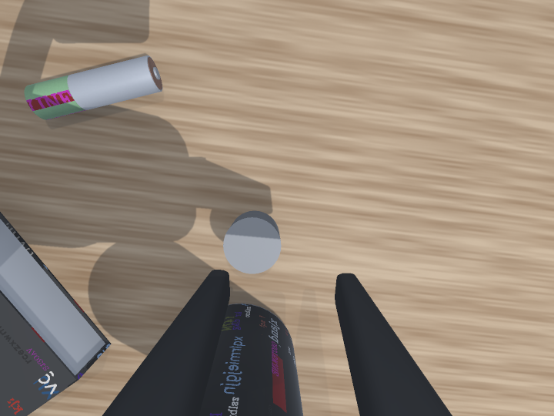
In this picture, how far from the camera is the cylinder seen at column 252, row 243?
Estimated at 15.8 centimeters.

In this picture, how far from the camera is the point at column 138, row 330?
Estimated at 19.0 centimeters.

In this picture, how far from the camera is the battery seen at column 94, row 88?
Estimated at 15.5 centimeters.

